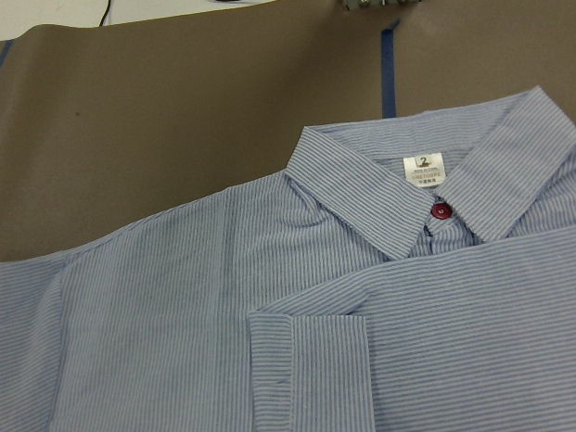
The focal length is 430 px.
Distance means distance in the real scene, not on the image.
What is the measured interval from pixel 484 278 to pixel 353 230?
83 mm

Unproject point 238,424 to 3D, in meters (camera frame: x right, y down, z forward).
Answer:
(-0.028, 0.118, 0.243)

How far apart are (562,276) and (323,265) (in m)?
0.139

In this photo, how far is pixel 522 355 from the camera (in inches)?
9.02

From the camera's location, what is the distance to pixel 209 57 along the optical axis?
0.389 m

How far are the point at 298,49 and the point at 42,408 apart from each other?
328 millimetres

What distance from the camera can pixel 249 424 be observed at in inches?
9.53

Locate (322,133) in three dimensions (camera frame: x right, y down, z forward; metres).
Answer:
(0.025, -0.061, 0.316)

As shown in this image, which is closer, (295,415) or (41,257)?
(295,415)

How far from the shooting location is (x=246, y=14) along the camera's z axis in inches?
15.99

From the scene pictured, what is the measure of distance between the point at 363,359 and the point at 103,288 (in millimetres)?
184

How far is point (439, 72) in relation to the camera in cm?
33.0

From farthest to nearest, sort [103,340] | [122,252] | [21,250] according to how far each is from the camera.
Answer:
[21,250] → [122,252] → [103,340]

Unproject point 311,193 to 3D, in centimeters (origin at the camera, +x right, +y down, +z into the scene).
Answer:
(1.6, -1.6, 29.5)

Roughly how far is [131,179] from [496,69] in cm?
29.4

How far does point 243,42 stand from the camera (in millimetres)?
389

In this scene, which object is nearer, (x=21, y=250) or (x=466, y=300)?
(x=466, y=300)

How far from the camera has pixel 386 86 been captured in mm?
334

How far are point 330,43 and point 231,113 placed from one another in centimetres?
10.6

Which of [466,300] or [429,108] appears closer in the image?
[466,300]

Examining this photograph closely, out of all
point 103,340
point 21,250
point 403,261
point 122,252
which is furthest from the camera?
point 21,250

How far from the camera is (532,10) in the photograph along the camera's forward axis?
0.339 metres

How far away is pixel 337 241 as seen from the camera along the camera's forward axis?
0.283 meters
